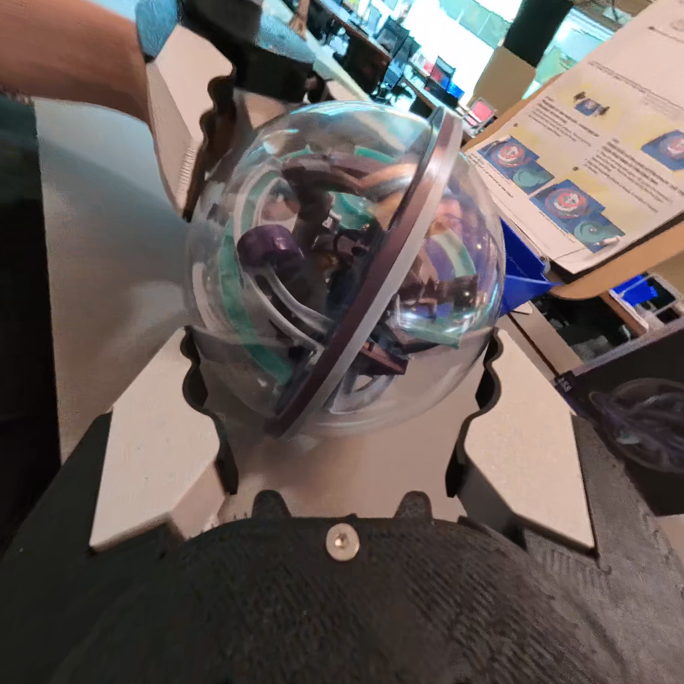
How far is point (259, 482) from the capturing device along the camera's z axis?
163 millimetres

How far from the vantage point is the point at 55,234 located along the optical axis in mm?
184

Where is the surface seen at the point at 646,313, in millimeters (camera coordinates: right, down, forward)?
(1497, -141, 1413)

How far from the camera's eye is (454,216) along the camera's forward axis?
0.10 meters

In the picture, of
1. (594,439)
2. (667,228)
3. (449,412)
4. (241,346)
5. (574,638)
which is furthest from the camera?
(667,228)

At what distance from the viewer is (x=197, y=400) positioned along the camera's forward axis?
0.321 feet

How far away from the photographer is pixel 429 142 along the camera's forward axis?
0.09 meters

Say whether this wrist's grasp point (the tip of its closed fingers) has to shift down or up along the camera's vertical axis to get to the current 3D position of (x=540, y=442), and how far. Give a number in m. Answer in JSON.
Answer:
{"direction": "down", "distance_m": 0.039}

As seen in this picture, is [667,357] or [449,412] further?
[667,357]

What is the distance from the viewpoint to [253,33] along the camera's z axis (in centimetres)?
14.9

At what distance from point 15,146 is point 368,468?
1.70 meters

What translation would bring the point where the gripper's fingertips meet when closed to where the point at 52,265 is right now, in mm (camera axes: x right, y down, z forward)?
(-174, -32, 20)

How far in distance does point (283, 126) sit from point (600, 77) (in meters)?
0.62

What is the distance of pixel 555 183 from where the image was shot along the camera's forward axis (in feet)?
1.42

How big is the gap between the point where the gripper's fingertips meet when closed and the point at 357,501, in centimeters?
12.2

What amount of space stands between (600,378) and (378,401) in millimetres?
394

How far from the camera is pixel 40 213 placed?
25.1 cm

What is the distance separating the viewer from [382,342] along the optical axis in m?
0.09

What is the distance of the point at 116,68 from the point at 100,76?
1.3cm

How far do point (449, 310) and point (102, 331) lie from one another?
188mm

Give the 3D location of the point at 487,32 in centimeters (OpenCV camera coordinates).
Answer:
(226.0, -481.0, 445.6)

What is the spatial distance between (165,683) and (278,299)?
0.256 ft

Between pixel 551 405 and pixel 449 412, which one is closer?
pixel 551 405

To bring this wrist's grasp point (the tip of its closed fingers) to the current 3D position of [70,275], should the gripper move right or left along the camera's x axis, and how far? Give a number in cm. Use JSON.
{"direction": "left", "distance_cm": 16.5}

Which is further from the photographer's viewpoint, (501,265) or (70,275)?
(70,275)

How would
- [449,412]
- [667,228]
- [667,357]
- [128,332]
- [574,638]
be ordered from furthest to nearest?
1. [667,228]
2. [667,357]
3. [449,412]
4. [128,332]
5. [574,638]

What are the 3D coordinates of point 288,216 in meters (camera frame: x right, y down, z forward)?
(-0.017, -0.040, 0.091)
